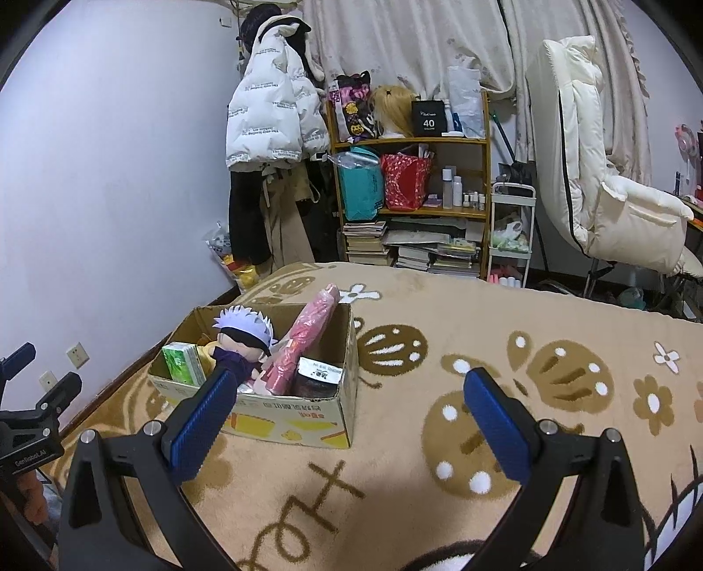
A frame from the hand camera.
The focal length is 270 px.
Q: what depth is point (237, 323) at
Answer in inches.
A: It's about 12.8 in away.
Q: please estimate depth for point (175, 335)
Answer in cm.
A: It's roughly 31.8 cm from the lens.
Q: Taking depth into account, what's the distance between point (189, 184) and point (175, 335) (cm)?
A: Roughly 110.1 cm in a straight line.
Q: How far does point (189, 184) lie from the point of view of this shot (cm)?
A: The depth is 107.9 cm.
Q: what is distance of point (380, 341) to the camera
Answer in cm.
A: 43.2 cm from the camera.
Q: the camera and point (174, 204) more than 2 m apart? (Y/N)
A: N
